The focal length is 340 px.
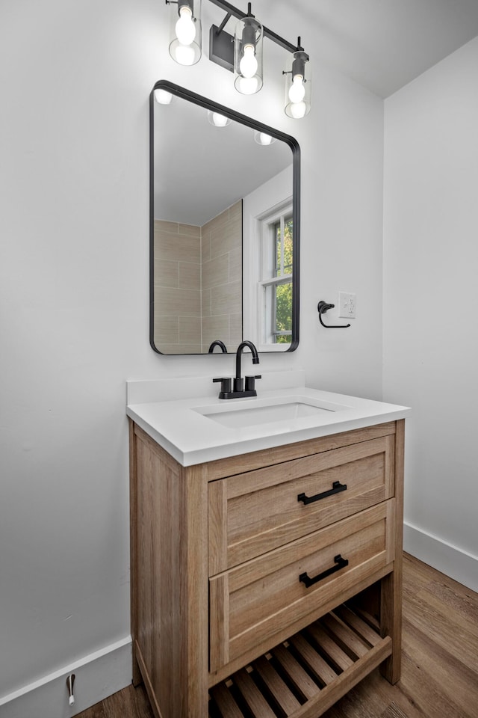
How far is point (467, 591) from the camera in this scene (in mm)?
1480

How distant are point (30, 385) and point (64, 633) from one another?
0.75 metres

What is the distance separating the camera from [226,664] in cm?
75

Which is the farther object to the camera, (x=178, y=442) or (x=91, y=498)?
(x=91, y=498)

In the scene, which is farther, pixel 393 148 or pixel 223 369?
pixel 393 148

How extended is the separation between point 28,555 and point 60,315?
69cm

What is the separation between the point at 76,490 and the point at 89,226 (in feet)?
2.65

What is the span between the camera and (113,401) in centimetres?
109

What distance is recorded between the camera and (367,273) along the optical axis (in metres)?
1.79

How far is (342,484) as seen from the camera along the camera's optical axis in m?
0.93

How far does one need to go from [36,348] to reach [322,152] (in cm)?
147

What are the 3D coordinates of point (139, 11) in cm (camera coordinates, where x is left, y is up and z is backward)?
(33, 114, -111)

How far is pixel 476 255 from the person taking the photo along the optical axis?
1.49 metres

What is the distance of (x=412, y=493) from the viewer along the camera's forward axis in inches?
69.5

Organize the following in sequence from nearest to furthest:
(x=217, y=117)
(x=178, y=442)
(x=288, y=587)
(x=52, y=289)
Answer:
1. (x=178, y=442)
2. (x=288, y=587)
3. (x=52, y=289)
4. (x=217, y=117)

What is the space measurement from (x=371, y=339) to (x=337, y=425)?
1.08m

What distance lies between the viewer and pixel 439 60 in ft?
5.19

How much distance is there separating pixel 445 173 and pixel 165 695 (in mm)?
2195

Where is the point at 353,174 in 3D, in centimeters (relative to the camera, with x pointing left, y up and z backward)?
(-58, 93, -171)

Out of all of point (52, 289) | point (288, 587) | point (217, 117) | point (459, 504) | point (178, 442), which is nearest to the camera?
point (178, 442)

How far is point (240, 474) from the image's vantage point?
74cm

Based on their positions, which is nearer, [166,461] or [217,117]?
[166,461]

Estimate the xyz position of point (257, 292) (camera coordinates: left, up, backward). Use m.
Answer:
(-0.08, 0.27, -1.39)
